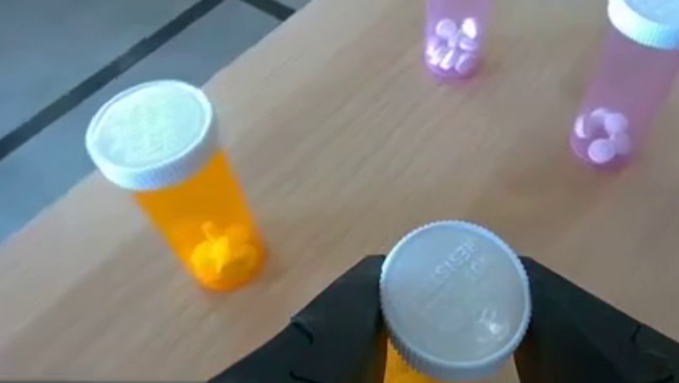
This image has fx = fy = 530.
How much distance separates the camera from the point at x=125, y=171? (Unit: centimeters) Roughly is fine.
11 centimeters, roughly.

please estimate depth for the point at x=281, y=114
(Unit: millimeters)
Estimated at 201 millimeters.

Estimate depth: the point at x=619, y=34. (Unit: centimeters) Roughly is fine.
The camera is 13 centimeters from the point at x=619, y=34.

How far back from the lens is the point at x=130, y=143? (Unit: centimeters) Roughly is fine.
I'd estimate 12 centimeters.

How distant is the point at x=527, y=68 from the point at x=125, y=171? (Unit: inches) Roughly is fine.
The distance is about 6 inches.

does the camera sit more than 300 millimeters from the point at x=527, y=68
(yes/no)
no

